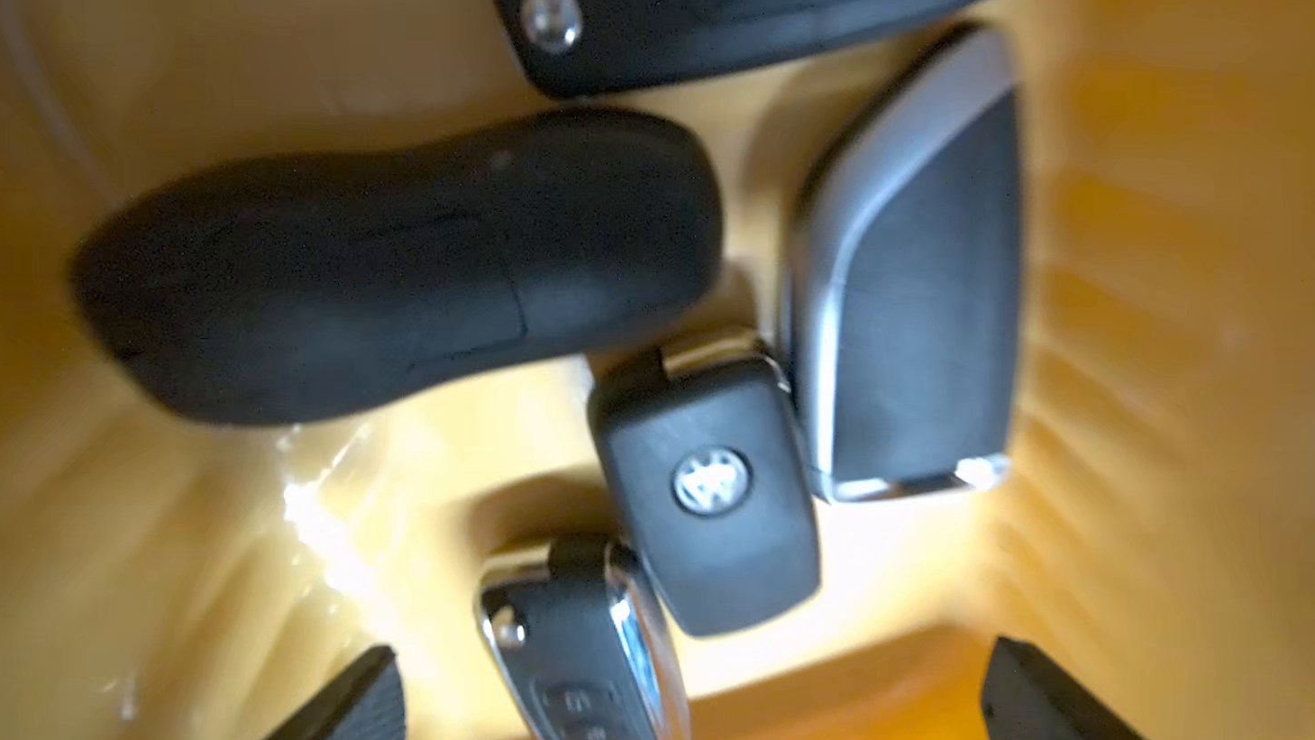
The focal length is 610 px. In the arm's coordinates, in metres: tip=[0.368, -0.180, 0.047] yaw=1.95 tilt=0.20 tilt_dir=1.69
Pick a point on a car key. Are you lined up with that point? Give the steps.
Car key: at (572, 622)
Spot straight below the gripper: (669, 575)
Error right in the picture ≈ -0.019 m
Error up in the picture ≈ -0.009 m
Picture right, in the arm's axes = (cos(yaw), sin(yaw)) = (cos(1.95), sin(1.95)) = (-0.370, 0.929)
Picture up, in the arm's axes = (-sin(yaw), cos(yaw)) = (-0.929, -0.370)
Move = error right × picture right + error up × picture up = -0.019 × (-0.370, 0.929) + (-0.009) × (-0.929, -0.370) = (0.015, -0.014) m
Goal = tip + move = (0.368, -0.180) + (0.015, -0.014) = (0.383, -0.194) m
Length of the move = √(0.015² + (-0.014)²) = 0.021 m
Lined up (within 0.02 m)? 0.021 ≥ 0.02, so no
